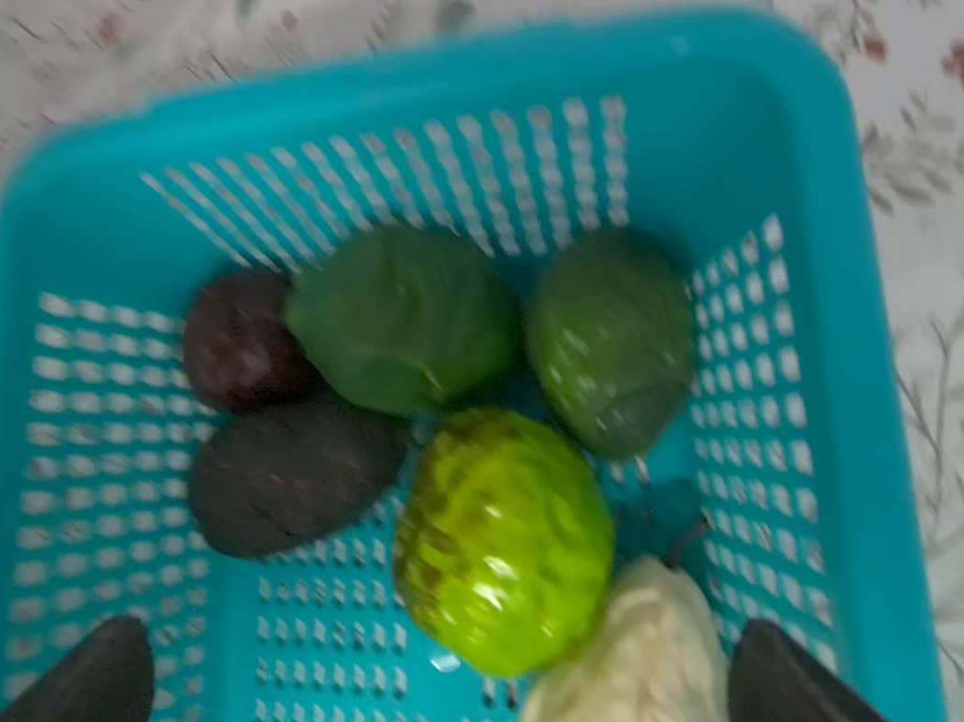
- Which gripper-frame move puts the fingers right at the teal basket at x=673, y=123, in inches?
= right: 2.6, up: 2.1, forward: 4.8
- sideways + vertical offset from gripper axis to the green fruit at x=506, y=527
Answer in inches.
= right: 0.7, down: 1.8
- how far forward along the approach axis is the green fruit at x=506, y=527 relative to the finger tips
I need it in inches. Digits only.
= 2.9
